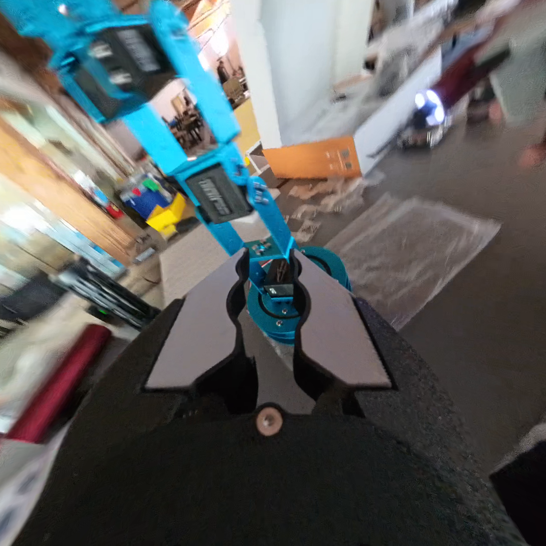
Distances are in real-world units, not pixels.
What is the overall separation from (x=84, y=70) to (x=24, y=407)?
516 millimetres

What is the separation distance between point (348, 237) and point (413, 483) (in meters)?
0.364

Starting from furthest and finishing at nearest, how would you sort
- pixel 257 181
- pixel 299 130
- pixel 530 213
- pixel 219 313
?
pixel 299 130, pixel 530 213, pixel 257 181, pixel 219 313

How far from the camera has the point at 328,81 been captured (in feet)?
2.182

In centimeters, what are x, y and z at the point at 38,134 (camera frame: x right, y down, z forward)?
(-291.6, -171.7, 284.9)

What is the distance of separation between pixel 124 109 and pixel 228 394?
0.923 ft

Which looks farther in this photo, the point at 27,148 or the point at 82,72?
the point at 27,148

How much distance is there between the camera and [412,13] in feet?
9.516

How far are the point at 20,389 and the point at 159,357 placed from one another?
1.955 feet

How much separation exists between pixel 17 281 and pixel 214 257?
4.587 metres

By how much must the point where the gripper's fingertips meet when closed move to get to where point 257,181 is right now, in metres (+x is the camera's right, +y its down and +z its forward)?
(-0.011, -0.051, 0.013)

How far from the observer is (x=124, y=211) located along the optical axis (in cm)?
374.2

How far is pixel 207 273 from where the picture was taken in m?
0.497

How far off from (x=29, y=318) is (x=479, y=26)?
4.219 metres

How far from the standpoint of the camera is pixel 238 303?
0.101 m

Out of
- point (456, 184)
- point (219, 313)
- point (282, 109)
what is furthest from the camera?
point (282, 109)

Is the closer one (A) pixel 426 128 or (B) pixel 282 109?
(A) pixel 426 128

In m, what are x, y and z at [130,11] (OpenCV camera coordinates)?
(-2.947, -5.413, 4.742)

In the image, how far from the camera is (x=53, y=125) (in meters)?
3.905

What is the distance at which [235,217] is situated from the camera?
7.01 inches

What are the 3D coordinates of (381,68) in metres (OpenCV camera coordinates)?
(0.247, -0.465, 0.522)

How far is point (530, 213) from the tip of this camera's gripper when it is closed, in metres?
0.328

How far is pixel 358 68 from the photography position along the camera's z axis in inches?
24.76

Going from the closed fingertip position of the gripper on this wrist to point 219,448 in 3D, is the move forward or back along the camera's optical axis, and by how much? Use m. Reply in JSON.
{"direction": "back", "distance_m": 0.105}

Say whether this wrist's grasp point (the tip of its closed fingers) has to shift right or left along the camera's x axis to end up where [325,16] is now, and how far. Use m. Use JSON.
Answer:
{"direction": "right", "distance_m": 0.122}

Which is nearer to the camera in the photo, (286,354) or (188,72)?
(188,72)

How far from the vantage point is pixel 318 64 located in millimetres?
596
